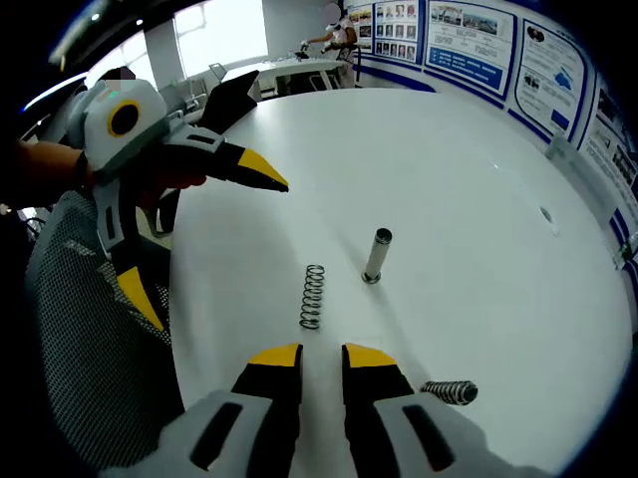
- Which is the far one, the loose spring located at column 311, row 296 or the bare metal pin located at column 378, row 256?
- the loose spring
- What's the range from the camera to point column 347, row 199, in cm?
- approx. 23.7 centimeters
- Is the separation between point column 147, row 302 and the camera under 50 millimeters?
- no
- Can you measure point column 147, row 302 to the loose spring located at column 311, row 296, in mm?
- approx. 128 millimeters
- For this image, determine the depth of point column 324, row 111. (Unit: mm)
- approx. 423 millimeters
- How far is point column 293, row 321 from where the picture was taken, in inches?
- approx. 6.3 inches
